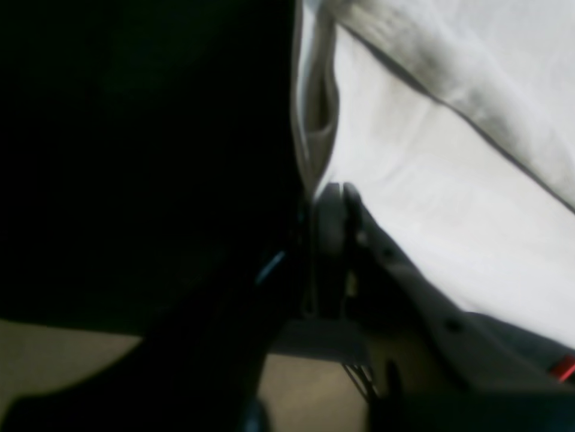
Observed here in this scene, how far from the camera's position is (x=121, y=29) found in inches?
4.35

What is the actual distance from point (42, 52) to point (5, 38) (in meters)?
0.01

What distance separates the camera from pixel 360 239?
0.289 ft

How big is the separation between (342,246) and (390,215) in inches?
2.09

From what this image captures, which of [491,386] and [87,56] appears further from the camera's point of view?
[87,56]

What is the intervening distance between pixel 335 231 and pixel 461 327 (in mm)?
46

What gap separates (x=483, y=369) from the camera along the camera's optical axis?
5.1 cm

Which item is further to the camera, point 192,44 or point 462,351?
point 192,44

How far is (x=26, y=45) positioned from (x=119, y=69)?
0.03 metres

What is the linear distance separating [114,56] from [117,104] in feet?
0.05

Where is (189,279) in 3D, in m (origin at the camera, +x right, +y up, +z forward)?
(-0.040, -0.027, 0.141)

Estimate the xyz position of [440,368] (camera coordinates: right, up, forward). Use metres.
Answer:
(0.027, -0.027, 0.055)

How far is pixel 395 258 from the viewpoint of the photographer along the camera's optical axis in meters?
0.08

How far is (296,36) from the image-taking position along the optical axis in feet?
0.38

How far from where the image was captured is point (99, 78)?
0.373 feet

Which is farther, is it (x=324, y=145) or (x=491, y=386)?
(x=324, y=145)

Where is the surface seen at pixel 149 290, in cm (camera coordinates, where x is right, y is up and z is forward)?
(-5.6, -3.0, 14.0)

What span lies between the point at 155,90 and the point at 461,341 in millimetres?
118

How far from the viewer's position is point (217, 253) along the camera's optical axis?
14.0 centimetres

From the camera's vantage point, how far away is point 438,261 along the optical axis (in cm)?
15.4

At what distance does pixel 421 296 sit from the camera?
2.66 inches
